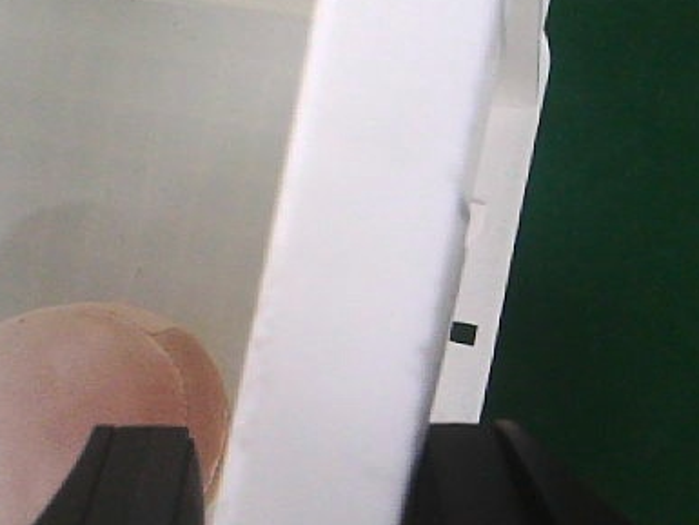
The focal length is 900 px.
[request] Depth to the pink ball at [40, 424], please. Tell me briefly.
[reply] 23.2 cm.
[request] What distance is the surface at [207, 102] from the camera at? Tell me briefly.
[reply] The depth is 32.2 cm.
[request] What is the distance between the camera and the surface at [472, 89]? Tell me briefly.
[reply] The depth is 8.4 cm.
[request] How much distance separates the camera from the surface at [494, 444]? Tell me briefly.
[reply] That's 10.4 cm.
